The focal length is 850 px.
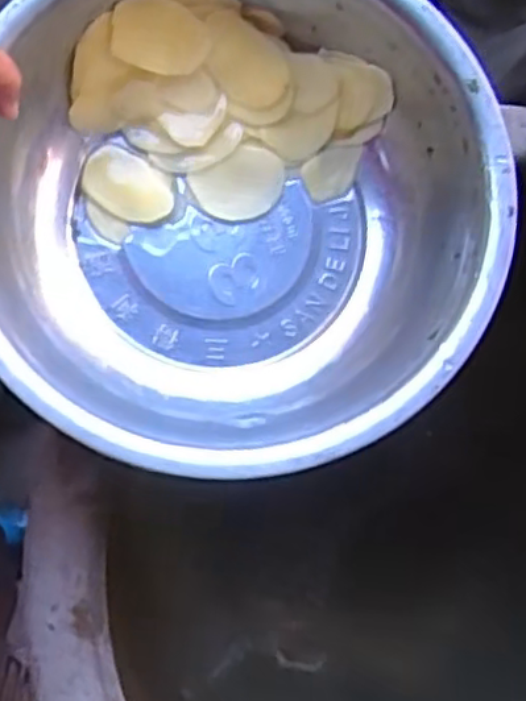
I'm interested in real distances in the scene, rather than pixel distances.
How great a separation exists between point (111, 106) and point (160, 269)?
0.121 m

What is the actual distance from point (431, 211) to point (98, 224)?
0.233m

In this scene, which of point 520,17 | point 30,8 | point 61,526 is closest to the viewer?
point 30,8

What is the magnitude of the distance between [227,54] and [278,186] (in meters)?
0.100

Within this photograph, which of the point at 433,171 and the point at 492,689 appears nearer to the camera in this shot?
the point at 433,171

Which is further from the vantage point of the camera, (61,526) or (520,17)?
(520,17)

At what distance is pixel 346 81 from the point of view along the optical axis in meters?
0.580

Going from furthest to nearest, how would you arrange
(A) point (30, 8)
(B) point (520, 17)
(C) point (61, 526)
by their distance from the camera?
(B) point (520, 17) > (C) point (61, 526) > (A) point (30, 8)

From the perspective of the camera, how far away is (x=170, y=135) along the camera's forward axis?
0.591 metres

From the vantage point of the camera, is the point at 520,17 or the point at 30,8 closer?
the point at 30,8

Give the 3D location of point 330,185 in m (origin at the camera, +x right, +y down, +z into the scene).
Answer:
(0.048, -0.120, 0.604)

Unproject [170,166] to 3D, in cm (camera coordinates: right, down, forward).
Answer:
(-6.7, -13.3, 60.0)

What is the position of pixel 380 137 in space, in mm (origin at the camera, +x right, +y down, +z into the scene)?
(82, -148, 582)

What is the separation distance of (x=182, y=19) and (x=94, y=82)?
7.5 cm

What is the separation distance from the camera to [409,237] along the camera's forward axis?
22.69 inches

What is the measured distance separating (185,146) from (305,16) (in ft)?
0.405

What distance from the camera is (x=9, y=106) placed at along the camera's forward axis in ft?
1.651

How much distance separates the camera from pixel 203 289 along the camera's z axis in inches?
23.59

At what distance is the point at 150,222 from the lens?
0.602 meters

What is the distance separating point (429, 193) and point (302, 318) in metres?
0.121

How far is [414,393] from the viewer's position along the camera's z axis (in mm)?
488

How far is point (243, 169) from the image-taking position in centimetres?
60.0

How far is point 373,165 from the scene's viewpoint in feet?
1.940
